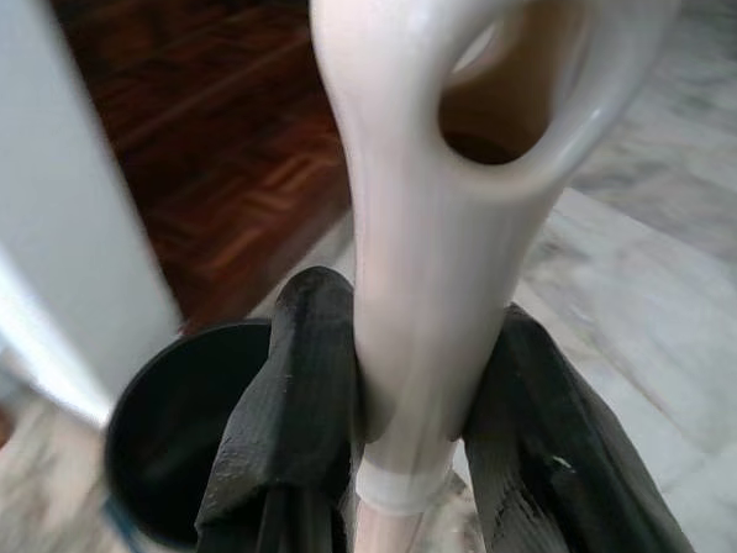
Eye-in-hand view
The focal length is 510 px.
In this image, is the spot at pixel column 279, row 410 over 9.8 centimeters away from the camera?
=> Nope.
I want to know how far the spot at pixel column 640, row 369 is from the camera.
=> About 91.0 centimeters.
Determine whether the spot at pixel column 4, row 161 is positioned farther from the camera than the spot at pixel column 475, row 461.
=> Yep.
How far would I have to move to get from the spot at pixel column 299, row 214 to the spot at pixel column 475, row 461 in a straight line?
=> About 89.6 centimeters.
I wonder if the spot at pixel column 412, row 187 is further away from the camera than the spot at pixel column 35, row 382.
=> Nope.
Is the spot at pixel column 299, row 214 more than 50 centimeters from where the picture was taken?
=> Yep.
